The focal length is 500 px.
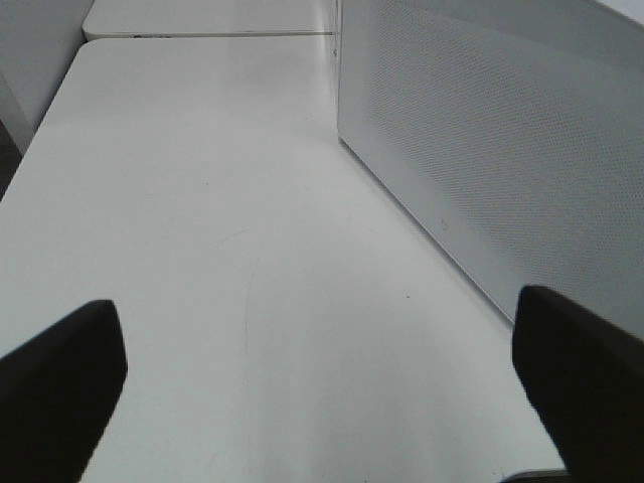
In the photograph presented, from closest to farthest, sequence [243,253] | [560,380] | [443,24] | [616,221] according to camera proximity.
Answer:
1. [560,380]
2. [616,221]
3. [443,24]
4. [243,253]

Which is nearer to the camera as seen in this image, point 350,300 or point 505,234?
point 505,234

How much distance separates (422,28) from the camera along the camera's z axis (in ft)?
1.183

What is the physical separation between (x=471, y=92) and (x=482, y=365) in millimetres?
205

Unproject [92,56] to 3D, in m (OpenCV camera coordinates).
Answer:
(-0.304, -0.217, 0.669)

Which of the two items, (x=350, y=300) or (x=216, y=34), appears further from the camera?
(x=216, y=34)

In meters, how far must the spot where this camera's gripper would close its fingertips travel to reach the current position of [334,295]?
0.306

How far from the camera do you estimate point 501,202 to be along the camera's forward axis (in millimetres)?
355

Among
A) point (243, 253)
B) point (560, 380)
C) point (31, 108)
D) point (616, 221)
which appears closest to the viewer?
point (560, 380)

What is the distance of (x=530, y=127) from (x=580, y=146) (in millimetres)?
35

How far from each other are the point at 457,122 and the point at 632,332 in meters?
0.176

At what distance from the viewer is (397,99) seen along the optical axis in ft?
1.377

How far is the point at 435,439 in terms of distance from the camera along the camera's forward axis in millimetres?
348

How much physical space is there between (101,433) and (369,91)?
39.2 centimetres

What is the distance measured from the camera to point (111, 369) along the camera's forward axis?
4.49 inches

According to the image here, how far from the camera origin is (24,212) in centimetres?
48.8

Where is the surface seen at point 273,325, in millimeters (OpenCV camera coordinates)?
(-38, 87, 406)

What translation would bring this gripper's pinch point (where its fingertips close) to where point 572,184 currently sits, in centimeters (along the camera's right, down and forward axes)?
(14.9, -5.2, 17.4)

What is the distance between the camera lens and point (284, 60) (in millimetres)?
661

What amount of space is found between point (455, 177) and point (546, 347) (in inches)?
11.63

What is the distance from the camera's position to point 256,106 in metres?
0.598

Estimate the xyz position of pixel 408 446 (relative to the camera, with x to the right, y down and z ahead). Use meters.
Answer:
(0.061, 0.156, 0.345)

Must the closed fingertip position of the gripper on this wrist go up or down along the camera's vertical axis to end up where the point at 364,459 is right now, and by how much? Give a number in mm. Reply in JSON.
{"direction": "down", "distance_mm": 131}

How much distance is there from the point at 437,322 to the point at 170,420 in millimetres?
217

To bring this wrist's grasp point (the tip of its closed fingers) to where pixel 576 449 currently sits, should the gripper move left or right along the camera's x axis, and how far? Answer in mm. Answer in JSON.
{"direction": "right", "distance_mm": 51}

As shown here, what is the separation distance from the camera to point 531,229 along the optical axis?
1.110 feet

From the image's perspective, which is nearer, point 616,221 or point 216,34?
point 616,221
